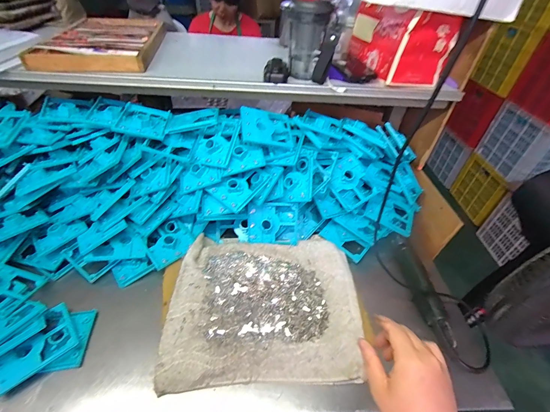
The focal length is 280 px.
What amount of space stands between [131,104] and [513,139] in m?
1.954

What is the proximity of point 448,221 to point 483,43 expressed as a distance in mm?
377

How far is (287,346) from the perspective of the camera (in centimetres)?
48.4

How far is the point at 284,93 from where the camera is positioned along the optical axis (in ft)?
1.895

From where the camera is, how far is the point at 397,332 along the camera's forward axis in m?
0.315

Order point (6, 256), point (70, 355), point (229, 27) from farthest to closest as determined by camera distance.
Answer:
point (229, 27) > point (6, 256) > point (70, 355)

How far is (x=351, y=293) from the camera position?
0.562 meters

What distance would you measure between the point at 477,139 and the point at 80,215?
86.63 inches

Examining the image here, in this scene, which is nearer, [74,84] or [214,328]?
[214,328]

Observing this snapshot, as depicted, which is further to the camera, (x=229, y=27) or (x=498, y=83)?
(x=498, y=83)

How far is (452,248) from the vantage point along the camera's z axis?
191.8 centimetres

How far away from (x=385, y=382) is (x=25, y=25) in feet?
3.744

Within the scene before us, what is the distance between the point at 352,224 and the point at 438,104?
0.339 meters

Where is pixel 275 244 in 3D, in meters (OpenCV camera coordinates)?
(0.000, 0.088, 0.645)

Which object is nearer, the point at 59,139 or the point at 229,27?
the point at 59,139

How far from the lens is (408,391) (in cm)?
27.3

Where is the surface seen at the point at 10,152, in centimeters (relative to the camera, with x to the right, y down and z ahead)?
(-55.8, -11.3, 58.6)

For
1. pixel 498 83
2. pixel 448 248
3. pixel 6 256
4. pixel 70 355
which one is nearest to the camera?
pixel 70 355

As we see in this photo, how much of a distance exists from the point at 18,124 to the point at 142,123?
0.262 metres

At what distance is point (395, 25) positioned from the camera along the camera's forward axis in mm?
553

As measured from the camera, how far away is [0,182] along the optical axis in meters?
0.605

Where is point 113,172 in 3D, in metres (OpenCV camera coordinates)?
(-0.349, -0.073, 0.600)

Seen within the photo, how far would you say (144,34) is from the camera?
710mm
